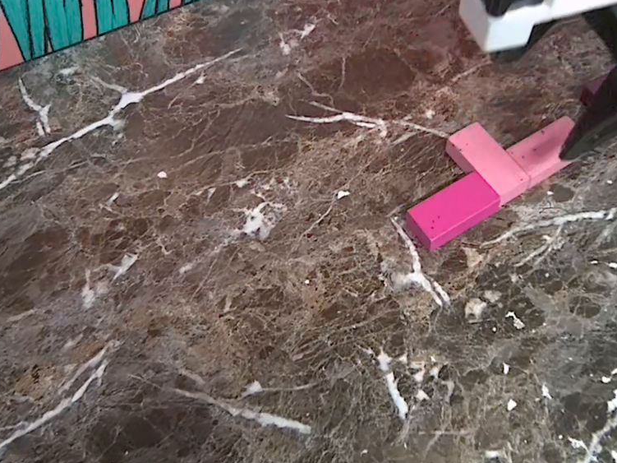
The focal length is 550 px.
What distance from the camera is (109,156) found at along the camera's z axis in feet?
1.45

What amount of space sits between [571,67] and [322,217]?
251mm

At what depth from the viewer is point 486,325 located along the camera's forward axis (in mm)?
338

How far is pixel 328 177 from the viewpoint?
413 mm

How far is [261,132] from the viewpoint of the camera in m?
0.44

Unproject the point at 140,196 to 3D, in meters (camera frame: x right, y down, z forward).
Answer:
(-0.120, -0.024, 0.419)

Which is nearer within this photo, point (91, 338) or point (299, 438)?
point (299, 438)

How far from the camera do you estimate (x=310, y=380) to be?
1.093 ft

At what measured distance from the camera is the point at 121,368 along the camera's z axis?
35.1cm

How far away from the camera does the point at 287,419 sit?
323mm

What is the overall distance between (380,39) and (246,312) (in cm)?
26.4

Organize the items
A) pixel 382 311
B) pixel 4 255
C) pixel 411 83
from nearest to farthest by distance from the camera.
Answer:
pixel 382 311
pixel 4 255
pixel 411 83

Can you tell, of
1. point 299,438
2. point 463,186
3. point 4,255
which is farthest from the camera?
point 4,255

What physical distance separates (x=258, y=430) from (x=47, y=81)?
342mm

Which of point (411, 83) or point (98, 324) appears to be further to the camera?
point (411, 83)

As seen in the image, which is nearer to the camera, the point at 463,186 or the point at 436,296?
the point at 436,296

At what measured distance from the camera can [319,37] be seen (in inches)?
19.43

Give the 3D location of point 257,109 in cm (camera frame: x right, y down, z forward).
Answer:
(-3.9, -9.3, 45.5)

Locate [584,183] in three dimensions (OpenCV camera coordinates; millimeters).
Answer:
(204, -33, 386)

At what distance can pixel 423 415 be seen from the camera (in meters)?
0.31

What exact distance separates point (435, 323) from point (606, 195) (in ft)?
0.53

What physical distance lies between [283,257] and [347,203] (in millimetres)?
60

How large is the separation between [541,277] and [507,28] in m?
0.16
